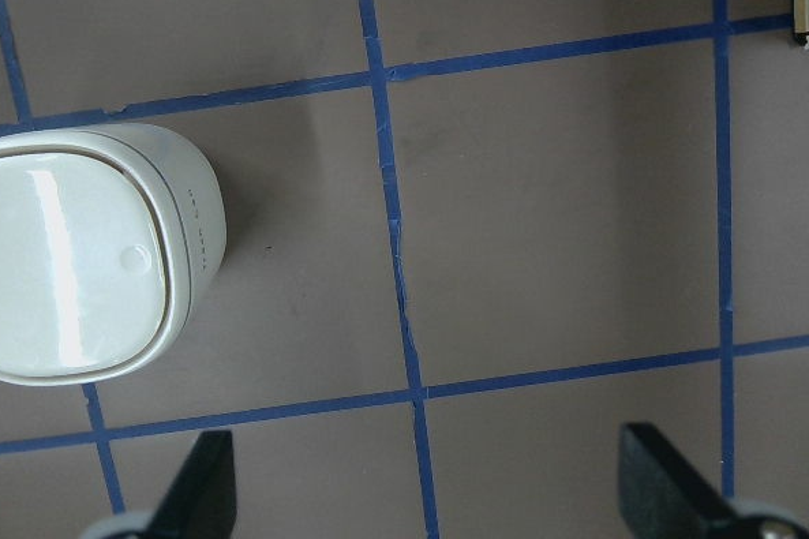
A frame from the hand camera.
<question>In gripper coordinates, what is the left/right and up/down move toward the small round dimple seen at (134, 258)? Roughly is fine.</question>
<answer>left by 0.13 m and up by 0.02 m</answer>
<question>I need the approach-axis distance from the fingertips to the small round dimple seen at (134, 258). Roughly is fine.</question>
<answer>0.16 m</answer>
